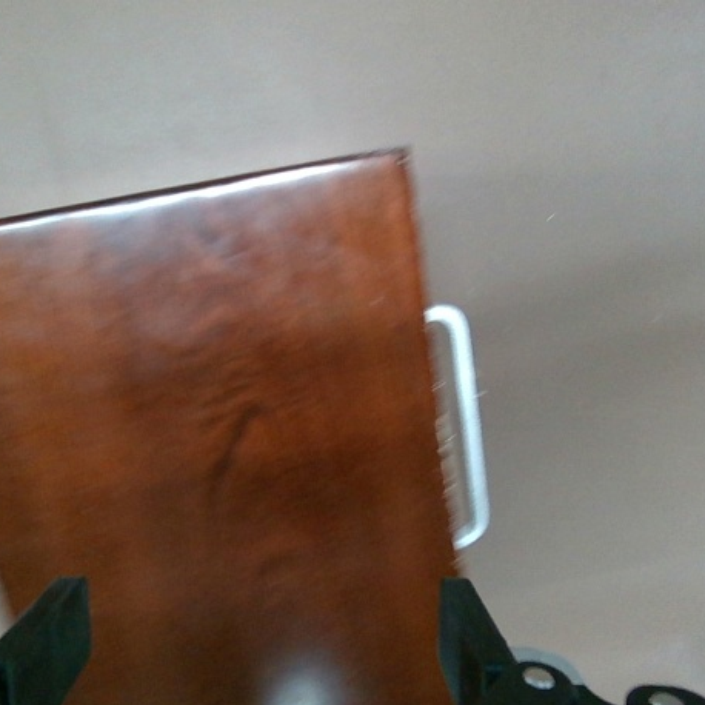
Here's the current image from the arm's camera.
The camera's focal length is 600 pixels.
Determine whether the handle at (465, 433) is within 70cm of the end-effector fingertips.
yes
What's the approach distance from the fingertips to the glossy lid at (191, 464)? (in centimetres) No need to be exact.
Roughly 15cm ahead of the tips.
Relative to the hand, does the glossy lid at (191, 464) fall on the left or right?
Left, judging by the image.
